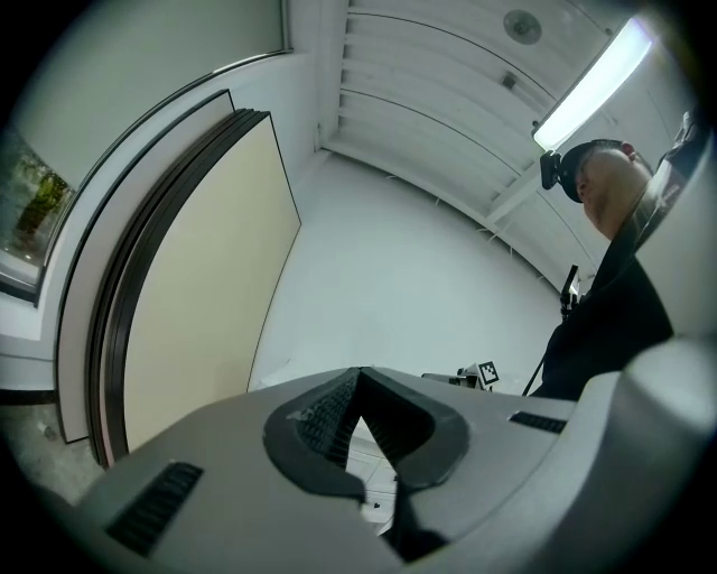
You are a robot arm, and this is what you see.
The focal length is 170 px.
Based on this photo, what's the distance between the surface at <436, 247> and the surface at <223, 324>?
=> 1.70 m
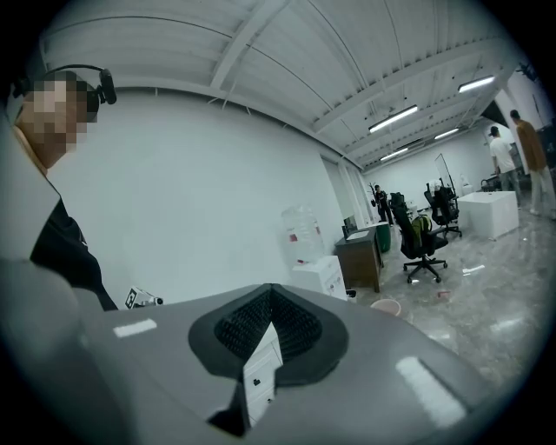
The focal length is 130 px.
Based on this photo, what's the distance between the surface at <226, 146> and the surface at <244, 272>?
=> 1.15 m
